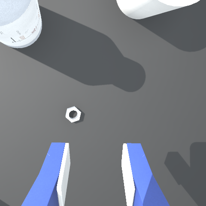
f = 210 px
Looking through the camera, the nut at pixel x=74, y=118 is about 24.4 centimetres away.
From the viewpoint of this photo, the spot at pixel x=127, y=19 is 25.0 centimetres away.
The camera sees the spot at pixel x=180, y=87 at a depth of 27.8 centimetres.
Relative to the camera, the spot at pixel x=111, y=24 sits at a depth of 24.6 centimetres.
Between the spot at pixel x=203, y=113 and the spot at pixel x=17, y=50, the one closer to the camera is the spot at pixel x=17, y=50.
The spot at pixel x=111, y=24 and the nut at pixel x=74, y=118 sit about 11.9 centimetres from each other.
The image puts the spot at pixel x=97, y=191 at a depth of 26.9 centimetres.
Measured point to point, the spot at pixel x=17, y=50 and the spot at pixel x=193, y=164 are 27.4 centimetres apart.
